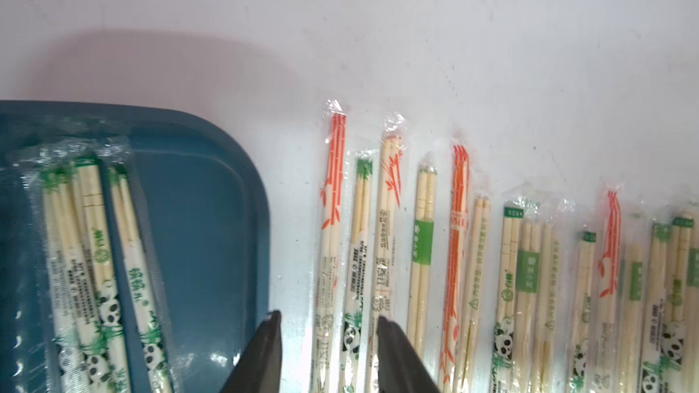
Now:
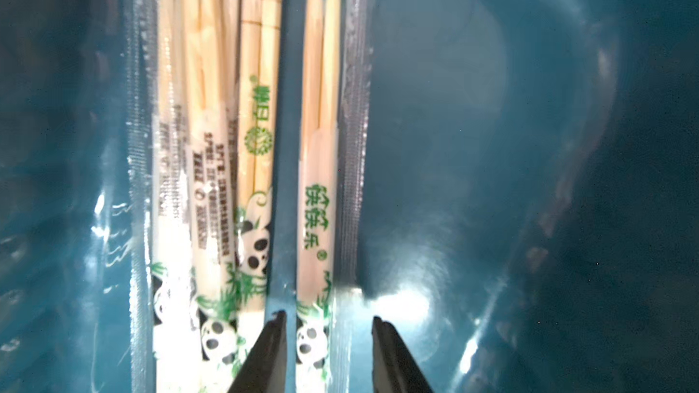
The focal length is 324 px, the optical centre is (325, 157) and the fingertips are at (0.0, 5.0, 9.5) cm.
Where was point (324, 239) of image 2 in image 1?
[144, 294]
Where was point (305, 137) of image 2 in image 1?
[124, 247]
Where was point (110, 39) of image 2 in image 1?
[20, 231]
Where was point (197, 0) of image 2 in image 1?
[61, 204]
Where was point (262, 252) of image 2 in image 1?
[115, 312]
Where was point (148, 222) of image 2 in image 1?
[50, 314]
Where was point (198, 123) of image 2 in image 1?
[68, 256]
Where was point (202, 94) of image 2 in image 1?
[68, 242]
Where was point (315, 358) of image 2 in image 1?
[156, 364]
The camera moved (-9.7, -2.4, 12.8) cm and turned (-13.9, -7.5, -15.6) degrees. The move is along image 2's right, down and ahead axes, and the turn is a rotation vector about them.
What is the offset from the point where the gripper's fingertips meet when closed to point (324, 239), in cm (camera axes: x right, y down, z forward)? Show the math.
In image 1: (144, 294)
Lens distortion: small
Without the rotation = (144, 294) rotated by (13.9, 7.5, 15.6) degrees = (187, 162)
Parallax in x = 187 - 324 = -137 px
Pixels from centre = 187 - 325 = -138 px
Depth = (focal length * move right - pixels from centre * move ahead) / parallax = (324 * (-9.7) - (-138) * 12.8) / (-137) = (-3142.8 - (-1766.4)) / (-137) = -1376.4 / (-137) = 10.0 cm
Right of the camera = (x - centre x) * depth / focal length = (324 - 325) * 10.0 / 324 = 0.0 cm
Down from the camera = (y - centre y) * depth / focal length = (239 - 157) * 10.0 / 324 = 2.5 cm
From the fingertips = (right, down, depth) - fingertips = (0.0, 2.5, 10.0) - (0.0, 5.0, 9.5) = (0.0, -2.5, 0.5) cm
Between the fingers? no
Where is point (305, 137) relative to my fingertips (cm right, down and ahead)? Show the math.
In image 1: (124, 247)
Lens distortion: small
Without the rotation = (124, 247) rotated by (13.9, 7.5, 15.6) degrees = (176, 117)
Parallax in x = 176 - 305 = -129 px
Pixels from centre = 176 - 325 = -149 px
Depth = (focal length * move right - pixels from centre * move ahead) / parallax = (324 * (-9.7) - (-149) * 12.8) / (-129) = (-3142.8 - (-1907.2)) / (-129) = -1235.6 / (-129) = 9.6 cm
Right of the camera = (x - centre x) * depth / focal length = (305 - 325) * 9.6 / 324 = -0.6 cm
Down from the camera = (y - centre y) * depth / focal length = (137 - 157) * 9.6 / 324 = -0.6 cm
From the fingertips = (right, down, depth) - fingertips = (-0.6, -0.6, 9.6) - (0.0, 5.0, 9.5) = (-0.6, -5.6, 0.1) cm
Between the fingers? no
